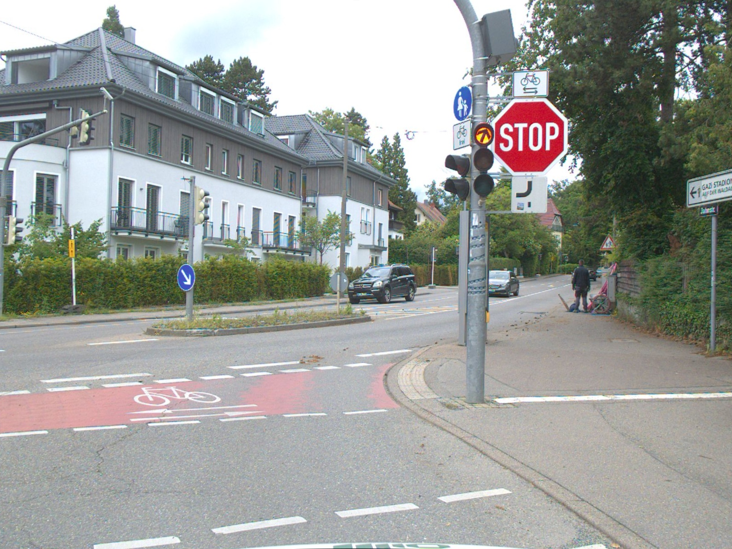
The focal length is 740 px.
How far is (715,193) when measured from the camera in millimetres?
13625

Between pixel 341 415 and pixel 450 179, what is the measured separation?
304 cm

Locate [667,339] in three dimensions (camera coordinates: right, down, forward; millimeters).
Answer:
(6435, 1315, 15911)

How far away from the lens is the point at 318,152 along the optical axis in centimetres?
6108

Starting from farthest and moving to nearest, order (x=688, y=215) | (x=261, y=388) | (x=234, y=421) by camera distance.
(x=688, y=215) > (x=261, y=388) > (x=234, y=421)

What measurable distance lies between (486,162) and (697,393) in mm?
4098

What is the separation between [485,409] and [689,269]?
9.62 metres

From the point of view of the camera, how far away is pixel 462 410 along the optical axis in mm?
8441

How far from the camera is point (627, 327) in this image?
18.8 meters

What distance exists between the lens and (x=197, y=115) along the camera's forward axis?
4100cm

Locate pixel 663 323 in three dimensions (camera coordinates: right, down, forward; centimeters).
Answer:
(693, 109, 1733)

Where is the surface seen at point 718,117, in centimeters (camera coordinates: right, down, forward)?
(684, -291, 1447)

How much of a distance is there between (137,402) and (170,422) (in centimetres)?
122

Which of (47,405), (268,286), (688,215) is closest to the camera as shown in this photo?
(47,405)

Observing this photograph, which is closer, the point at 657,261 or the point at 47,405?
the point at 47,405

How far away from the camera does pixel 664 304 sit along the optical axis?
17.2 m

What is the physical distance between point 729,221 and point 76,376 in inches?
464

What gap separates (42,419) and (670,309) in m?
13.8

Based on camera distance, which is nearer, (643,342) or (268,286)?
(643,342)

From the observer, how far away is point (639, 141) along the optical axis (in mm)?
18282

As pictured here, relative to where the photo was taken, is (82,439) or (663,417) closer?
(82,439)

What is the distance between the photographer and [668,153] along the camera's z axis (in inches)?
626

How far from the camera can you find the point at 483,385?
9954 millimetres
